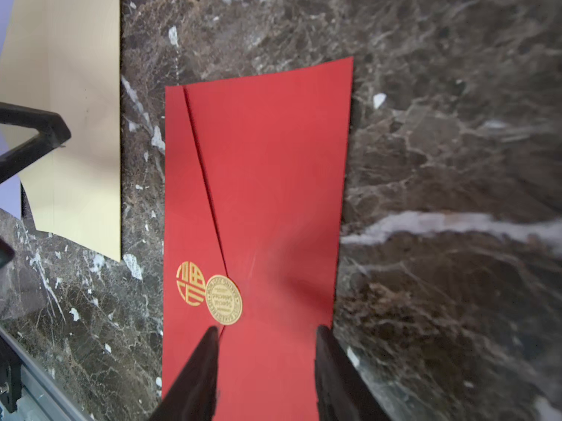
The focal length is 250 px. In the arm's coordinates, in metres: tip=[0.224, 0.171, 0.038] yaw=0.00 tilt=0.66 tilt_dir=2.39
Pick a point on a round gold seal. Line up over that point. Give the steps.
Round gold seal: at (224, 302)
Going straight down, the gripper lands at: (296, 310)
Offset right in the image ≈ -0.043 m
Offset up in the image ≈ -0.006 m (measured parallel to the ground, though from here the point appears above the landing spot)
Image right, in the arm's axes = (cos(yaw), sin(yaw)) = (cos(0.00), sin(0.00)) = (1.000, 0.000)
Image up, in the arm's axes = (-sin(yaw), cos(yaw)) = (0.000, 1.000)
Move = offset right × image right + offset up × image up = -0.043 × (1.000, 0.000) + (-0.006) × (0.000, 1.000) = (-0.043, -0.006) m
Goal = tip + move = (0.224, 0.171) + (-0.043, -0.006) = (0.181, 0.165) m
Distance to move = √((-0.043)² + (-0.006)²) = 0.043 m
Lined up before moving (within 0.02 m)? 0.043 ≥ 0.02, so no
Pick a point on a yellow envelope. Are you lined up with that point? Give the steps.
Yellow envelope: at (58, 67)
Going straight down, the gripper lands at: (296, 310)
Offset right in the image ≈ -0.215 m
Offset up in the image ≈ 0.151 m
Image right, in the arm's axes = (cos(yaw), sin(yaw)) = (cos(0.00), sin(0.00)) = (1.000, 0.000)
Image up, in the arm's axes = (-sin(yaw), cos(yaw)) = (0.000, 1.000)
Move = offset right × image right + offset up × image up = -0.215 × (1.000, 0.000) + 0.151 × (0.000, 1.000) = (-0.215, 0.151) m
Goal = tip + move = (0.224, 0.171) + (-0.215, 0.151) = (0.009, 0.322) m
Distance to move = √((-0.215)² + 0.151²) = 0.263 m
Lined up (within 0.02 m)? 0.263 ≥ 0.02, so no
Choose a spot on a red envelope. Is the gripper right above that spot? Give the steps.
Red envelope: at (257, 132)
Going straight down, the gripper lands at: (296, 310)
Offset right in the image ≈ -0.020 m
Offset up in the image ≈ 0.080 m
Image right, in the arm's axes = (cos(yaw), sin(yaw)) = (cos(0.00), sin(0.00)) = (1.000, 0.000)
Image up, in the arm's axes = (-sin(yaw), cos(yaw)) = (0.000, 1.000)
Move = offset right × image right + offset up × image up = -0.020 × (1.000, 0.000) + 0.080 × (0.000, 1.000) = (-0.020, 0.080) m
Goal = tip + move = (0.224, 0.171) + (-0.020, 0.080) = (0.204, 0.251) m
Distance to move = √((-0.020)² + 0.080²) = 0.082 m
Lined up (within 0.02 m)? 0.082 ≥ 0.02, so no
